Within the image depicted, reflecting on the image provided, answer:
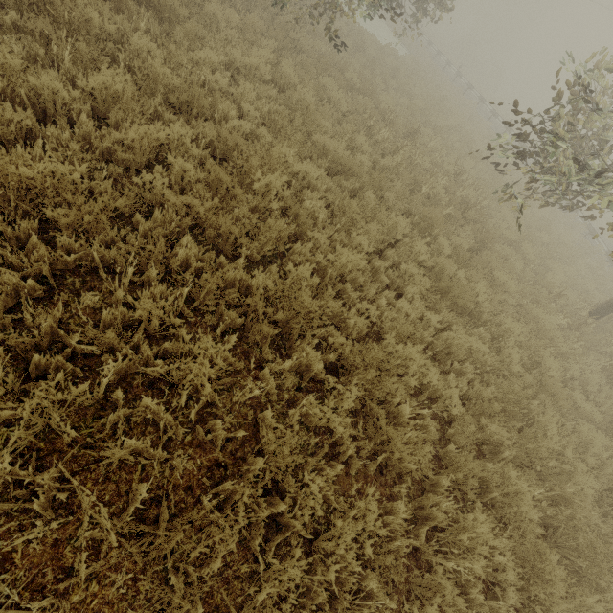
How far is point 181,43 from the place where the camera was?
19.3 ft

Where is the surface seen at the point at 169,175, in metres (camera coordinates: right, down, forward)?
(-1.83, -1.74, 4.08)

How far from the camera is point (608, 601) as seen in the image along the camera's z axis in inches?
155

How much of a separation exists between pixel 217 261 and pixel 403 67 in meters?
18.8

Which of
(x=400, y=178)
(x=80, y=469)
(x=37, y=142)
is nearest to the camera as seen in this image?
(x=80, y=469)

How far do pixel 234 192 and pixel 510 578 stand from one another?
18.1ft

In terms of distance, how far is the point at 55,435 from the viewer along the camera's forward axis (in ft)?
7.71

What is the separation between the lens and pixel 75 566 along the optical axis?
1951 millimetres

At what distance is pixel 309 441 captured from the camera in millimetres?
3350

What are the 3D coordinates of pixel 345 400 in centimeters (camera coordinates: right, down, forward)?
(43, 104, 338)

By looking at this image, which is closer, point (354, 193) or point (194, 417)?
point (194, 417)

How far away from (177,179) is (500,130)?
1192 inches

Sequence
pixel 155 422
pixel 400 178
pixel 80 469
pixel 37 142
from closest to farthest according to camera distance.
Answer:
pixel 80 469
pixel 155 422
pixel 37 142
pixel 400 178

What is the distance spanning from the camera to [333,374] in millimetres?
3998

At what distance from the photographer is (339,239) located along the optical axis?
526 cm

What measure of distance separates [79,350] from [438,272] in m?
6.22

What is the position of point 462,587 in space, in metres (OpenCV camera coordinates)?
(1.67, 3.01, 3.28)

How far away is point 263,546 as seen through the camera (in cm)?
263

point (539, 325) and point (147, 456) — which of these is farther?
point (539, 325)

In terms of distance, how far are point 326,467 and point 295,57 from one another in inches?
419

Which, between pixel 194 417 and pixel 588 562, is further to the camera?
pixel 588 562

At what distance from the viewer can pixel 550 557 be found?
321cm

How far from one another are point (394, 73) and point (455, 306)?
47.1 feet
